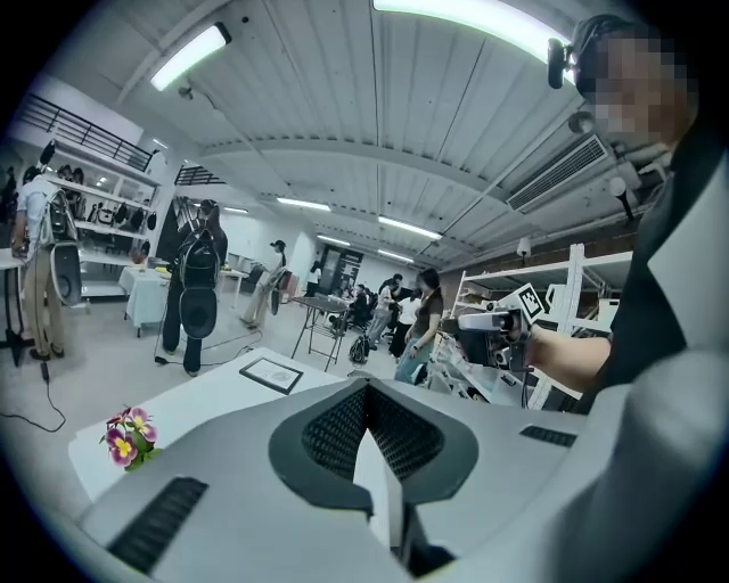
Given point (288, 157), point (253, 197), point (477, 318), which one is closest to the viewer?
point (477, 318)

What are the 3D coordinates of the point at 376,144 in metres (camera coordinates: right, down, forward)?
(0.147, -1.884, 1.781)

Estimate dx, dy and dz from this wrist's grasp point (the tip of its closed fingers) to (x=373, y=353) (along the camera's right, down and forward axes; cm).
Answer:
(15.9, 121.3, 327.1)

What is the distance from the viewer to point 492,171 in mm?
1530

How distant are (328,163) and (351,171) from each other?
0.405 m

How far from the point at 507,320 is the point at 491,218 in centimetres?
323.1

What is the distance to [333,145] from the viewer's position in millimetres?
1852

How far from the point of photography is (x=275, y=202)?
4.198 meters

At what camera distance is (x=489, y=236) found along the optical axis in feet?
10.010

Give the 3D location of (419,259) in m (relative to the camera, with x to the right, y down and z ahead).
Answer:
(1.667, -0.996, 5.023)

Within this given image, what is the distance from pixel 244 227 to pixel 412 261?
5.796m

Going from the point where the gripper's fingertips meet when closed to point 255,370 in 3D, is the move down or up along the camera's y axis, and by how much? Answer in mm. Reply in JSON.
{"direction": "down", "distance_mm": 241}

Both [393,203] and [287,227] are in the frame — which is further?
[287,227]

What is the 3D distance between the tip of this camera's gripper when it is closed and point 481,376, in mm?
2136

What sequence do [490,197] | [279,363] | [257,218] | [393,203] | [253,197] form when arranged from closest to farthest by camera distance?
[279,363] < [490,197] < [393,203] < [253,197] < [257,218]

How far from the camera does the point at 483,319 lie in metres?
0.245

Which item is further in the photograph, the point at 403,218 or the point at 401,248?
the point at 401,248

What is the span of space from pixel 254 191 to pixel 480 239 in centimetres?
600.0

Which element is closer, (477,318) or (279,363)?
(477,318)

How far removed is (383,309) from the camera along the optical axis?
11.408ft

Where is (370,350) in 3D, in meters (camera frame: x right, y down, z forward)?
(0.127, 1.263, 3.580)

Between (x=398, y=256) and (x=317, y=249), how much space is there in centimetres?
252.5

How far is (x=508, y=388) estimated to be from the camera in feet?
3.909

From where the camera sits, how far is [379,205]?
3.483m

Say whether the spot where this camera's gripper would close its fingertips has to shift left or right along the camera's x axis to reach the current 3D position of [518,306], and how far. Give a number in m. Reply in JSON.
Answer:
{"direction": "right", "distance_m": 0.267}

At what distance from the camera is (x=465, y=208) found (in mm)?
2525

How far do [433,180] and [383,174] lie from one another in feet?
2.610
